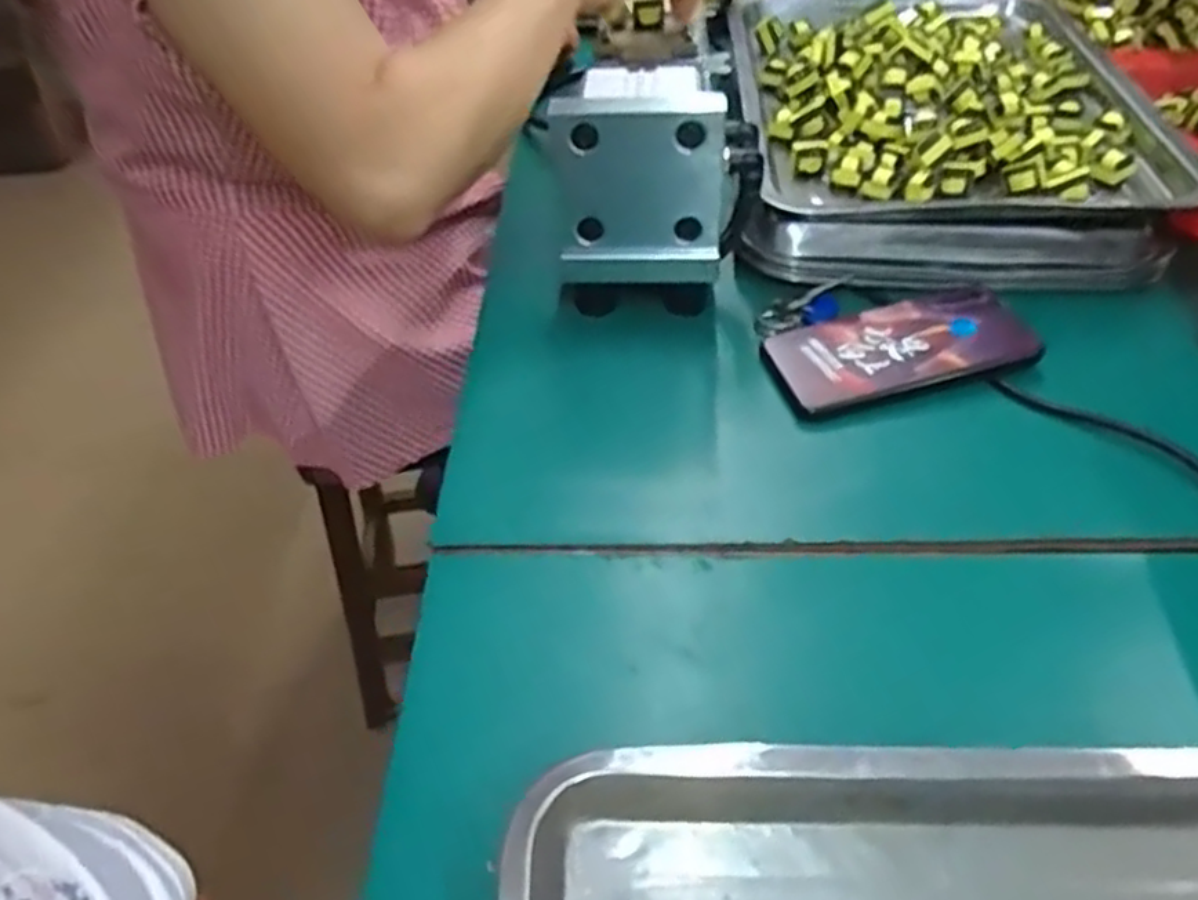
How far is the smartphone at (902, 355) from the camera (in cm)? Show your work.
Opposite edges: (777, 379), (1021, 318)
Real size parallel to the image plane ≈ 15.1 cm
Apparent size = √((1021 − 777)² + (379 − 318)²) = 252 px
Focal length ≈ 890 px
Depth = focal length × real size / apparent size = 890 × 15.1 / 252 = 53.3 cm
